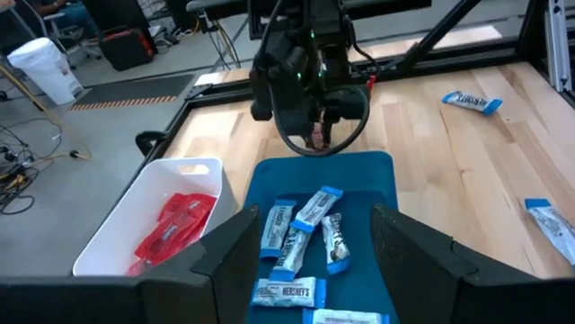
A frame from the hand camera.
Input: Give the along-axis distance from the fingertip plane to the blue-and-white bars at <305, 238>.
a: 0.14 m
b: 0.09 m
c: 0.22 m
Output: c: 0.22 m
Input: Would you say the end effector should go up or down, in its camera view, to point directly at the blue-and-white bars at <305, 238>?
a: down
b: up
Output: a: down
